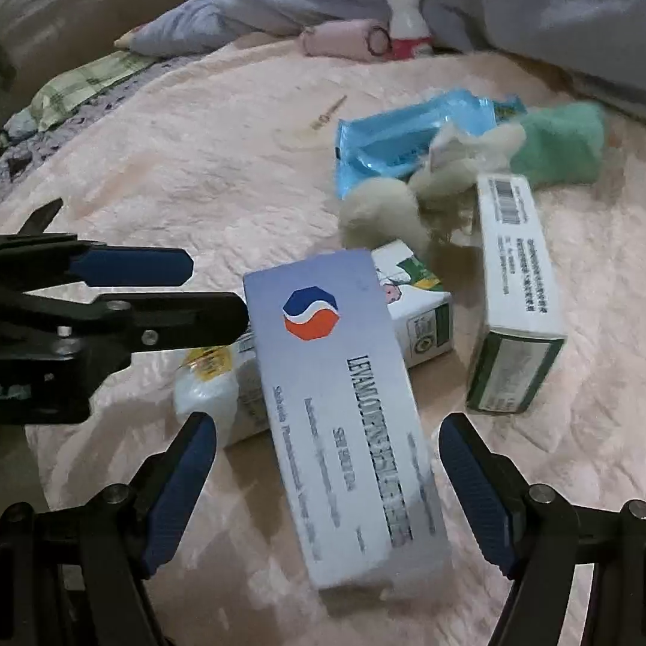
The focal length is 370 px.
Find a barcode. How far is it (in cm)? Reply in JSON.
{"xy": [508, 201], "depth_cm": 13.7}
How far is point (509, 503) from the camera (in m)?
0.068
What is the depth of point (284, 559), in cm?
11.3
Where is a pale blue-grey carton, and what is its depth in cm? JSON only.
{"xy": [349, 408], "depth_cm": 10.1}
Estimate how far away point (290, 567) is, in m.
0.110
